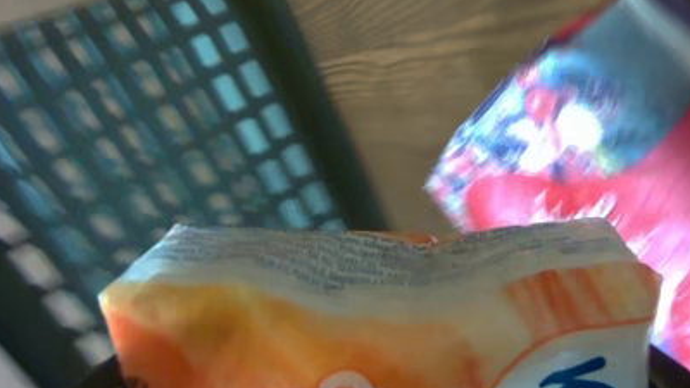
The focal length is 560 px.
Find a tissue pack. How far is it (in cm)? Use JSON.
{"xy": [382, 328], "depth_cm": 6.6}
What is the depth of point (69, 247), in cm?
35.5
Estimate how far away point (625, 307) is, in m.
0.067
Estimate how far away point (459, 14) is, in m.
0.267
